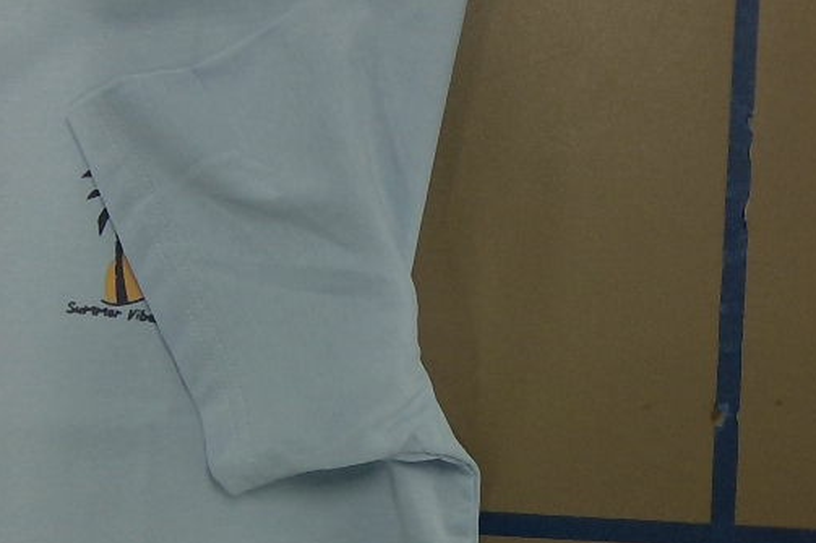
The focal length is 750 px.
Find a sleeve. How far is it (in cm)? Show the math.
Location: (260, 171)
Edge pixels: (271, 480), (272, 22)
Apparent span = √((272 - 271)² + (480 - 22)²) = 458 px
True span ≈ 19.5 cm
Depth = focal length × true span / apparent span = 750 × 19.5 / 458 = 31.9 cm
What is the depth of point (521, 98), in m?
0.318
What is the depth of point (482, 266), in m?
0.317
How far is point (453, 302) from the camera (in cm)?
31.7
